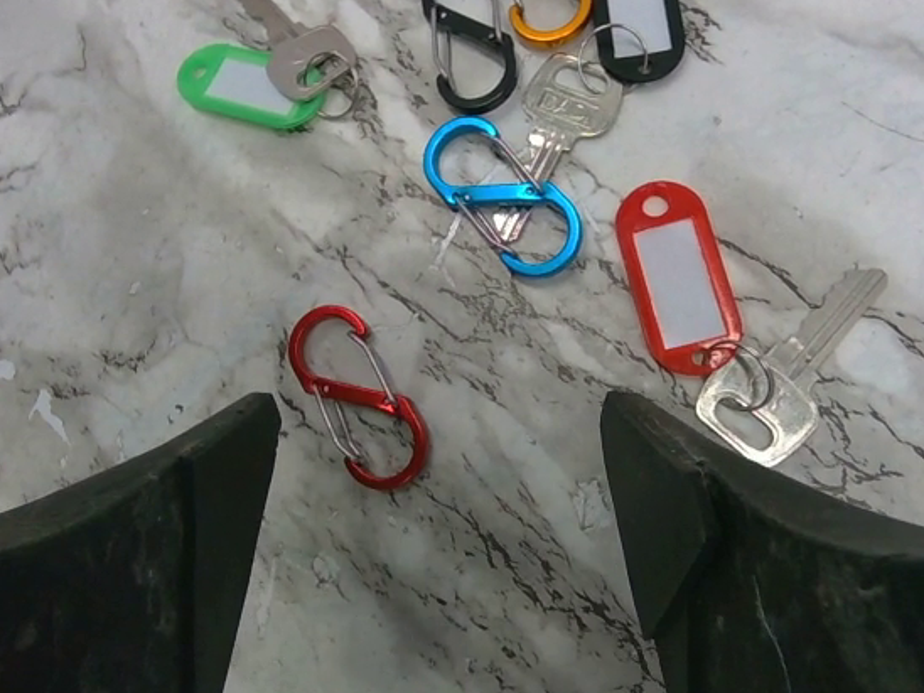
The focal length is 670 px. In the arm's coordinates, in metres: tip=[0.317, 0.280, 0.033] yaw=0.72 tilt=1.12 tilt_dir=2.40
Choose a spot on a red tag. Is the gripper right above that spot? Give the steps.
Red tag: at (680, 275)
Going straight down, the gripper lands at: (456, 412)
Gap right in the image ≈ 0.056 m
Gap up in the image ≈ 0.031 m
Image right, in the arm's axes = (cos(yaw), sin(yaw)) = (cos(0.72), sin(0.72)) = (0.752, 0.659)
Image up, in the arm's axes = (-sin(yaw), cos(yaw)) = (-0.659, 0.752)
Move = gap right × image right + gap up × image up = 0.056 × (0.752, 0.659) + 0.031 × (-0.659, 0.752) = (0.022, 0.060) m
New position = tip + move = (0.317, 0.280) + (0.022, 0.060) = (0.339, 0.340) m
Length of the move = √(0.022² + 0.060²) = 0.064 m
Lined up (within 0.02 m)? 0.064 ≥ 0.02, so no
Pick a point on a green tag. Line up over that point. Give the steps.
Green tag: at (245, 88)
Going straight down, the gripper lands at: (456, 412)
Gap right in the image ≈ -0.062 m
Gap up in the image ≈ 0.097 m
Image right, in the arm's axes = (cos(yaw), sin(yaw)) = (cos(0.72), sin(0.72)) = (0.752, 0.659)
Image up, in the arm's axes = (-sin(yaw), cos(yaw)) = (-0.659, 0.752)
Move = gap right × image right + gap up × image up = -0.062 × (0.752, 0.659) + 0.097 × (-0.659, 0.752) = (-0.111, 0.032) m
New position = tip + move = (0.317, 0.280) + (-0.111, 0.032) = (0.206, 0.312) m
Length of the move = √((-0.111)² + 0.032²) = 0.116 m
Lined up already (within 0.02 m)? 0.116 ≥ 0.02, so no
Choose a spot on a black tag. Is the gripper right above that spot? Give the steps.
Black tag: at (628, 0)
Going straight down, the gripper lands at: (456, 412)
Gap right in the image ≈ 0.048 m
Gap up in the image ≈ 0.105 m
Image right, in the arm's axes = (cos(yaw), sin(yaw)) = (cos(0.72), sin(0.72)) = (0.752, 0.659)
Image up, in the arm's axes = (-sin(yaw), cos(yaw)) = (-0.659, 0.752)
Move = gap right × image right + gap up × image up = 0.048 × (0.752, 0.659) + 0.105 × (-0.659, 0.752) = (-0.033, 0.111) m
New position = tip + move = (0.317, 0.280) + (-0.033, 0.111) = (0.284, 0.391) m
Length of the move = √((-0.033)² + 0.111²) = 0.116 m
Lined up (within 0.02 m)? 0.116 ≥ 0.02, so no
